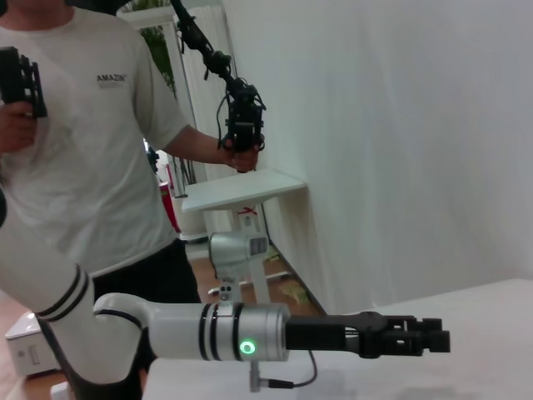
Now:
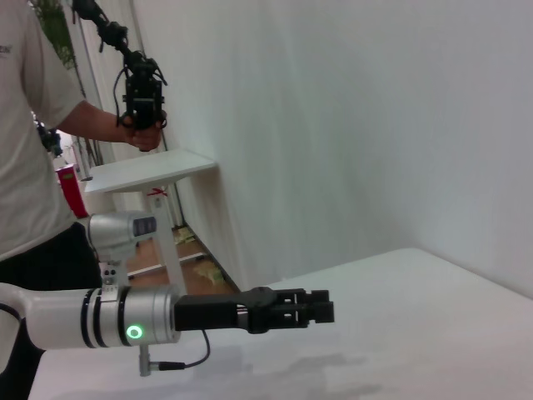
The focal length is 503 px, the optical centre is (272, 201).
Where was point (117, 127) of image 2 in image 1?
[218, 150]
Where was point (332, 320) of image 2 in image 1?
[448, 350]
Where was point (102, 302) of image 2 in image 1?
[219, 316]
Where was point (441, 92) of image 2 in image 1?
out of view
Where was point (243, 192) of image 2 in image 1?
[332, 212]
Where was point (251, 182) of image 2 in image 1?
[341, 203]
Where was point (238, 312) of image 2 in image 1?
[346, 335]
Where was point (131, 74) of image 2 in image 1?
[232, 100]
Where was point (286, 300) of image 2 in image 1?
[396, 326]
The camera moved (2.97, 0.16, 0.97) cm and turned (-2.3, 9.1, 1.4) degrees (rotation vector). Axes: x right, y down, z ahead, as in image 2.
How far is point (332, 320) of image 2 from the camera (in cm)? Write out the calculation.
Match in image 1: (448, 350)
Lens distortion: small
With the camera's turn undone = (448, 350) rotated by (2.3, -9.1, -1.4) degrees = (364, 319)
Disparity in x = 364 - 332 = 32 px
Pixels from centre = 364 - 272 = 92 px
Depth = (focal length · move right - pixels from centre · move ahead) / disparity = (503 · 2.97 - 92 · 0.97) / 32 = (1493.91 - 89.24) / 32 = 1404.67 / 32 = 43.9 cm
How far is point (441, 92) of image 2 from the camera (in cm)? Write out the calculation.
Match in image 1: out of view, so can't triangulate
Depth by eye ≈ 69.7 cm
